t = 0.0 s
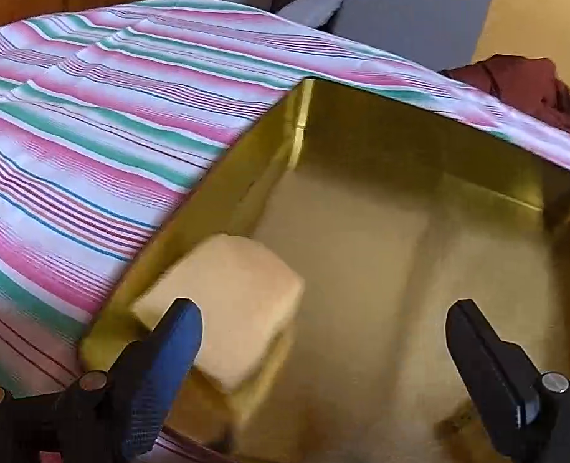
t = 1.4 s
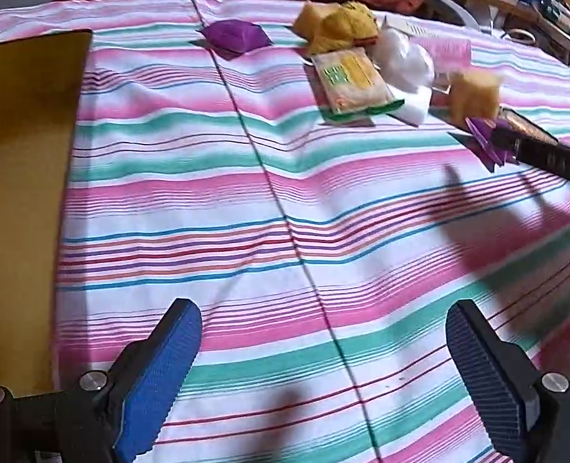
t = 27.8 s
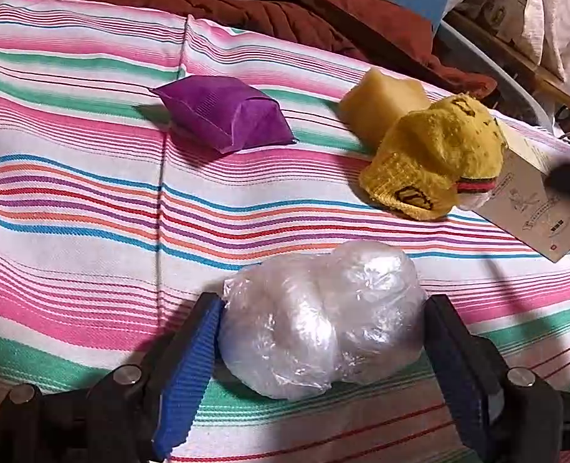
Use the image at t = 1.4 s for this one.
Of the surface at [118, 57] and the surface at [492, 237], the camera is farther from the surface at [118, 57].
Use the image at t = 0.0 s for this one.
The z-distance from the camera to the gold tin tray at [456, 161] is 29.2 centimeters.
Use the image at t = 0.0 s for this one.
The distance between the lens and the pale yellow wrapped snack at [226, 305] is 15.8 centimeters.
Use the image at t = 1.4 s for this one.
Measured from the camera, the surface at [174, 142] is 24.6 centimeters away.
